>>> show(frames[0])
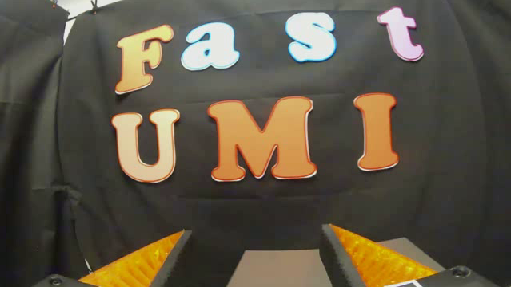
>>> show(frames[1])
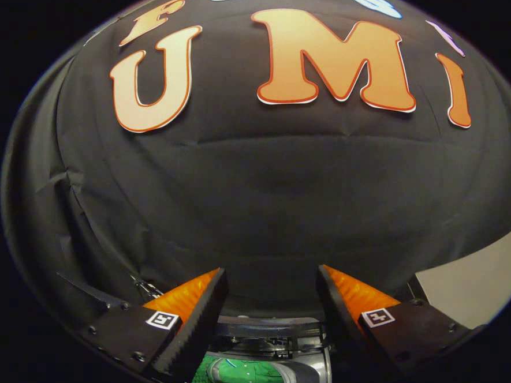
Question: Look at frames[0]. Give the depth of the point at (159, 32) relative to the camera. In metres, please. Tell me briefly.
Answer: The camera sees the point at (159, 32) at a depth of 1.114 metres.

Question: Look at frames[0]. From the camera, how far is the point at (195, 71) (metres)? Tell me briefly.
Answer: The camera sees the point at (195, 71) at a depth of 1.054 metres.

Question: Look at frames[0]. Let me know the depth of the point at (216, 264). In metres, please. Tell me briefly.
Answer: The estimated depth of the point at (216, 264) from the camera is 0.959 metres.

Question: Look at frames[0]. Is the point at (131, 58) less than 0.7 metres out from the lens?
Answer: No

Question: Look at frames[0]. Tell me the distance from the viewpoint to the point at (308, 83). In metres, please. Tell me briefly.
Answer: The point at (308, 83) appears at a camera distance of 0.980 metres.

